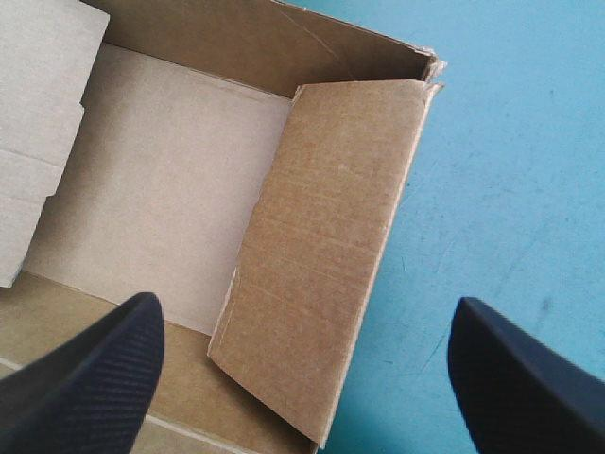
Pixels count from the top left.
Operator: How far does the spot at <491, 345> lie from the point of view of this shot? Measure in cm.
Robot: It's roughly 9.9 cm from the lens.
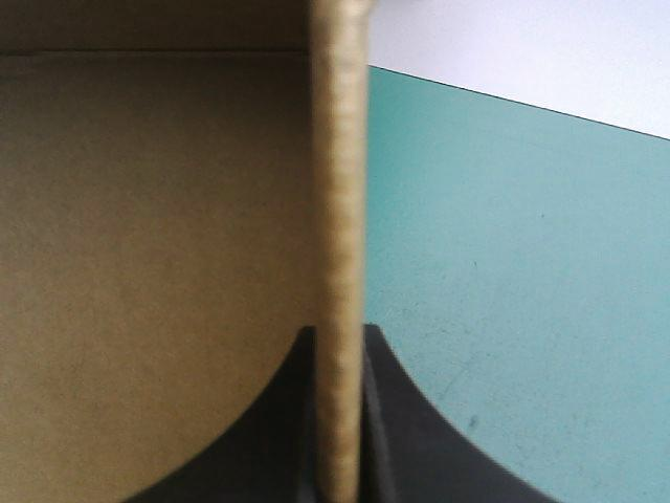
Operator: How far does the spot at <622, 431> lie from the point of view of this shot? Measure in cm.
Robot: It's roughly 42.5 cm from the lens.
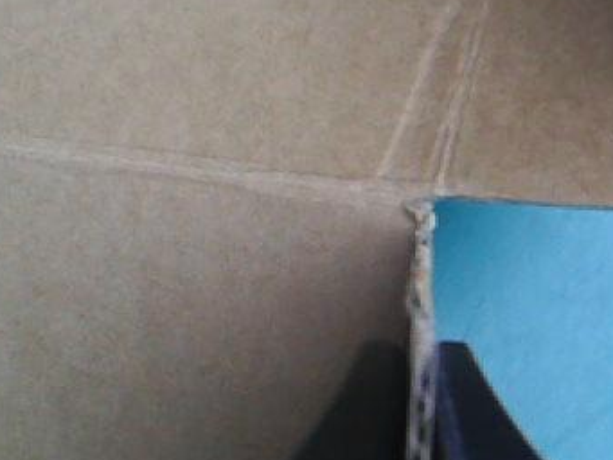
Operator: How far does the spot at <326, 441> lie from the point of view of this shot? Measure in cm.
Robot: It's roughly 9.3 cm from the lens.
